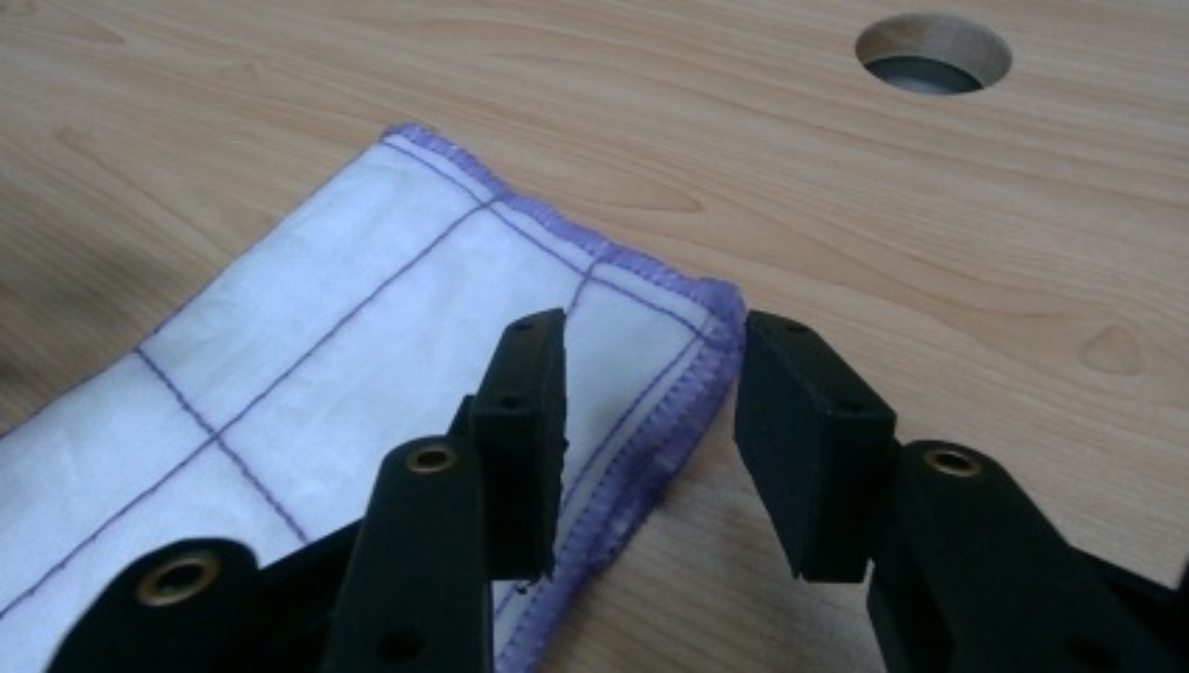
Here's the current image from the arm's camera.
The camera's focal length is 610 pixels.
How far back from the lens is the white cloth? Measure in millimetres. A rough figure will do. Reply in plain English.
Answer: 154 millimetres or so.
